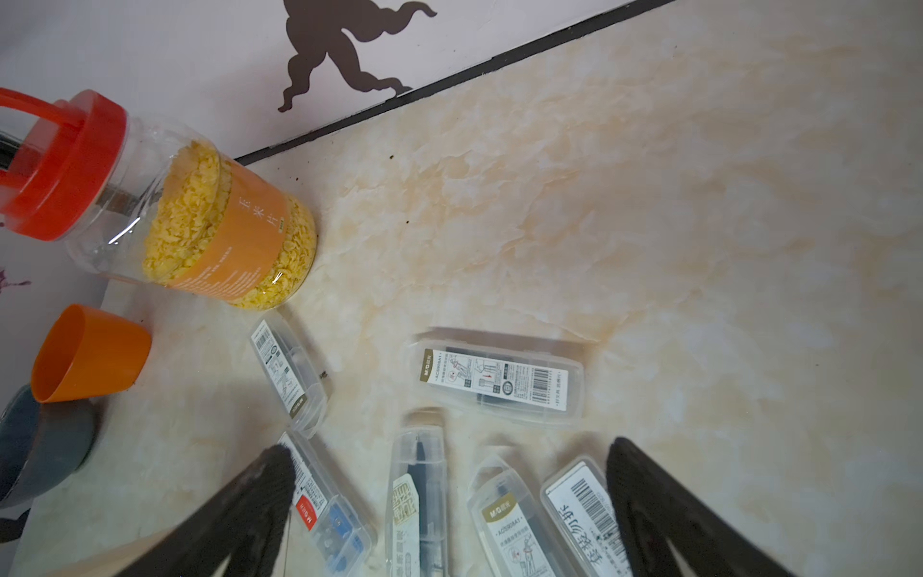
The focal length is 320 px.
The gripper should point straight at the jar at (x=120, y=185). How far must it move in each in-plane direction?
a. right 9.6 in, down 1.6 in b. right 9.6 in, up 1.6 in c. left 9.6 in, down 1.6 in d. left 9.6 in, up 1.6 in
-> d.
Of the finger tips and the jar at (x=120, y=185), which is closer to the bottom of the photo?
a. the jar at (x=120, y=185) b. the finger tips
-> b.
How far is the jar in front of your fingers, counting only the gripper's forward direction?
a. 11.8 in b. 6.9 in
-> b.
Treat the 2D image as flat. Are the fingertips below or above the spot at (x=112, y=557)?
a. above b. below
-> a.
